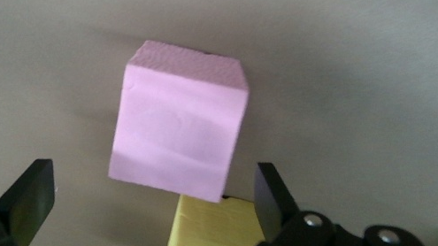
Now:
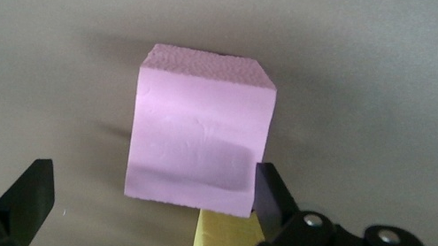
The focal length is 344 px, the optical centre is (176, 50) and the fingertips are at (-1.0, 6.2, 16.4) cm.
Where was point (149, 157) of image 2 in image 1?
[132, 144]
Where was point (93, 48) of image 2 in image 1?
[88, 41]
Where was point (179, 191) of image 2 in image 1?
[157, 176]
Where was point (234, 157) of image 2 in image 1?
[208, 148]
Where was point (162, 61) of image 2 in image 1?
[148, 59]
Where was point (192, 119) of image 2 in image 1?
[171, 113]
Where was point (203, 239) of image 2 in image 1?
[181, 219]
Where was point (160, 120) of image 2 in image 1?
[143, 113]
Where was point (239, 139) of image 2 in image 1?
[213, 133]
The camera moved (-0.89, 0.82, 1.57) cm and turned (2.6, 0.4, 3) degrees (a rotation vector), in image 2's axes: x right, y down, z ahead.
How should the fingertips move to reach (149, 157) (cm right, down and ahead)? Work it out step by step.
In image 1: (132, 144)
Lens distortion: small
With the camera's turn undone = (132, 144) rotated by (-2.6, -0.4, -3) degrees = (134, 163)
Parallax in x = 134 − 149 = -15 px
Pixels from centre = 134 − 176 = -42 px
Depth = (focal length × move right − pixels from centre × move ahead) / parallax = (344 × (-0.89) − (-42) × 1.57) / (-15) = (-306.16 − (-65.94)) / (-15) = -240.22 / (-15) = 16.0 cm
Right of the camera = (x − centre x) × depth / focal length = (149 − 176) × 16.0 / 344 = -1.3 cm
Down from the camera = (y − centre y) × depth / focal length = (157 − 50) × 16.0 / 344 = 5.0 cm
From the fingertips = (right, down, depth) − fingertips = (-1.3, 5.0, 16.0) − (-1.0, 6.2, 16.4) = (-0.3, -1.2, -0.4) cm
Between the fingers? maybe
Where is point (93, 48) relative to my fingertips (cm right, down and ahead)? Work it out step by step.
In image 1: (88, 41)
Lens distortion: small
With the camera's turn undone = (88, 41) rotated by (-2.6, -0.4, -3) degrees = (85, 61)
Parallax in y = 61 − 48 = 13 px
Pixels from centre = 61 − 50 = 11 px
Depth = (focal length × move down − pixels from centre × move ahead) / parallax = (344 × 0.82 − 11 × 1.57) / 13 = (282.08 − 17.27) / 13 = 264.81 / 13 = 20.4 cm
Right of the camera = (x − centre x) × depth / focal length = (93 − 176) × 20.4 / 344 = -4.9 cm
Down from the camera = (y − centre y) × depth / focal length = (48 − 50) × 20.4 / 344 = -0.1 cm
From the fingertips = (right, down, depth) − fingertips = (-4.9, -0.1, 20.4) − (-1.0, 6.2, 16.4) = (-3.9, -6.3, 4.0) cm
Between the fingers? no
